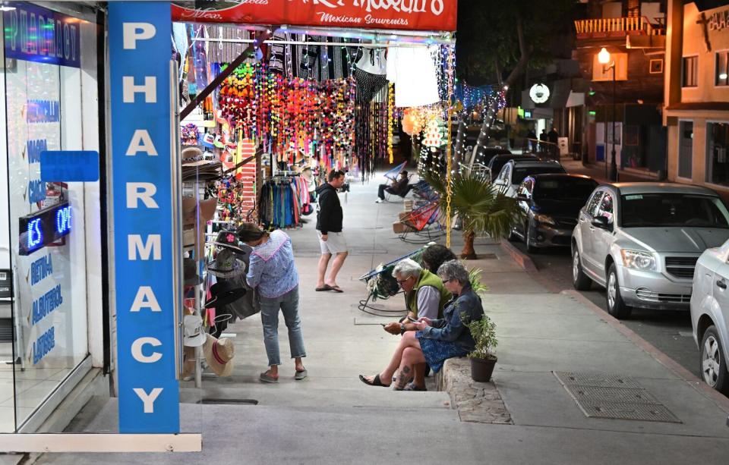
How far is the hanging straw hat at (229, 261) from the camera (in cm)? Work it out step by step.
Edges: (207, 265), (246, 265)
Physical size ~ 35.7 cm
Apparent size = 246 - 207 = 39 px
Focal length ~ 920 px
Distance = focal length * physical size / apparent size = 920 * 35.7 / 39 = 842.2 cm
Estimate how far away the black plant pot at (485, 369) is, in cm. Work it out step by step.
Edges: (470, 360), (497, 360)
Physical size ~ 23.3 cm
Apparent size = 497 - 470 = 27 px
Distance = focal length * physical size / apparent size = 920 * 23.3 / 27 = 793.9 cm
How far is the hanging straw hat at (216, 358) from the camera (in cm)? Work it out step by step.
Edges: (218, 339), (218, 376)
Physical size ~ 32.5 cm
Apparent size = 376 - 339 = 37 px
Distance = focal length * physical size / apparent size = 920 * 32.5 / 37 = 808.1 cm
